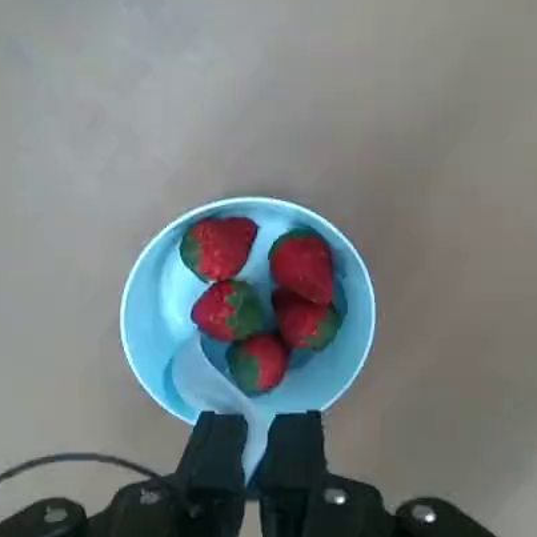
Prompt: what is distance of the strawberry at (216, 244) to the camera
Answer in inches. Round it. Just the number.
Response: 10

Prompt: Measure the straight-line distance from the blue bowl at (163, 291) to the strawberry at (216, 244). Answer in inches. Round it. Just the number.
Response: 2

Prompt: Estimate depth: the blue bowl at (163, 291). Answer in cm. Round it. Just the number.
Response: 27

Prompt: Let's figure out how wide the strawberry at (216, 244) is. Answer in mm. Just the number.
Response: 33

